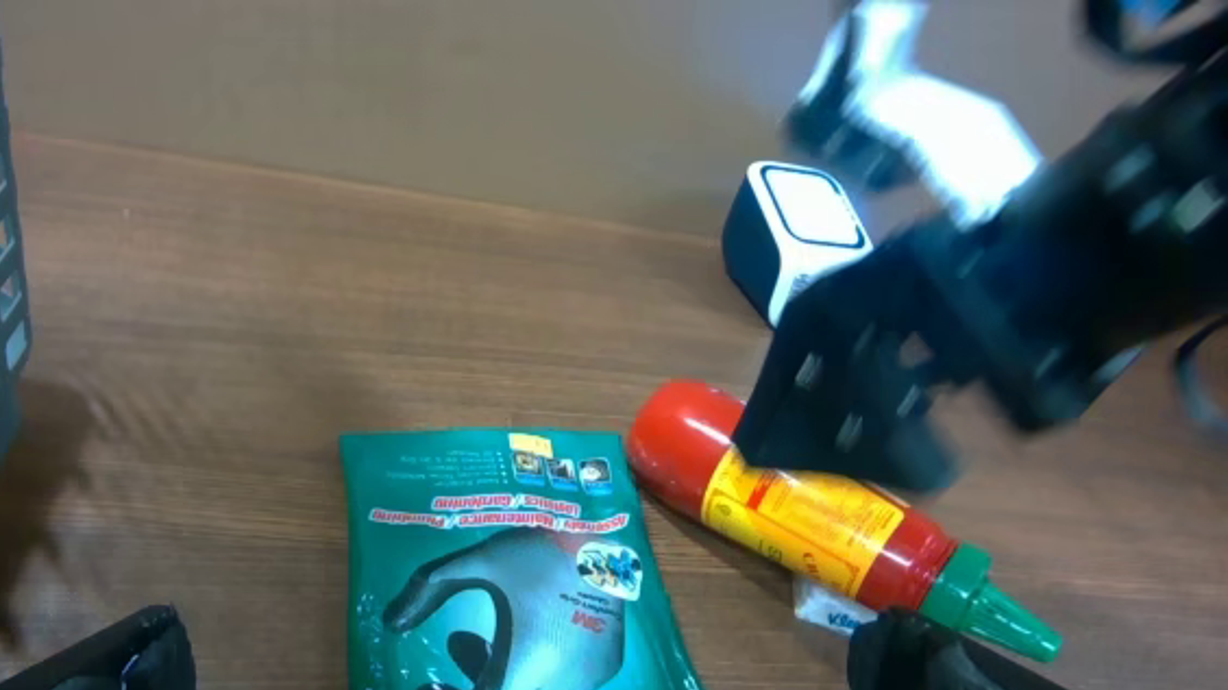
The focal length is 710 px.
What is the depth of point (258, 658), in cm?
25.0
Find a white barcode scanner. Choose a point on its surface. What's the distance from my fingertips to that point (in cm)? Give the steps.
Where the fingertips would meet: at (528, 644), depth: about 9.5 cm
White barcode scanner: at (795, 238), depth: about 51.3 cm
Ahead = object depth - fingertip depth = 51.3 - 9.5 = 41.8 cm
Right of the fingertips: about 19.0 cm
Down from the fingertips: about -14.7 cm
Straight-line distance = sqrt(ahead^2 + right^2 + down^2) = sqrt(41.8^2 + 19.0^2 + (-14.7)^2) = 48.2 cm
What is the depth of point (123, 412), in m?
0.330
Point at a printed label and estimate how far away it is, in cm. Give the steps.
Location: (808, 519)
Opposite edges: (718, 472), (877, 552)
Size in pixels = sqrt((877 - 718)^2 + (552 - 472)^2) = 178 px
Physical size: about 7.1 cm
Distance from the camera = focal length * physical size / size in pixels = 710 * 7.1 / 178 = 28.3 cm
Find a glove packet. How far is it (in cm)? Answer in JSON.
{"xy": [523, 682], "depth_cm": 24.4}
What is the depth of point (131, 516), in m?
0.287
